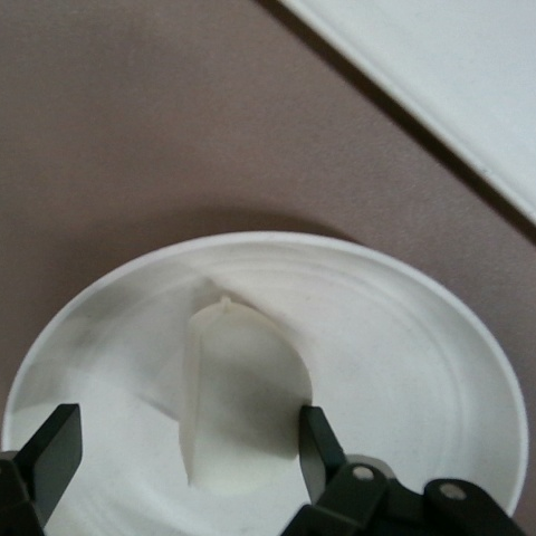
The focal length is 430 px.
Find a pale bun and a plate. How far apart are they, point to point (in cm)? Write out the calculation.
Pale bun: pixel (241, 403), depth ≈ 15.0 cm
Plate: pixel (415, 356), depth ≈ 16.9 cm
Gap in the image plane ≈ 7.1 cm
Depth gap = 16.9 − 15.0 = 1.9 cm
Straight-line distance = √(gap in the image plane² + depth gap²) = √(7.1² + 1.9²) = 7.3 cm
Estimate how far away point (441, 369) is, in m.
0.169
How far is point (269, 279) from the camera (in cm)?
16.0
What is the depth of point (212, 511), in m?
0.200
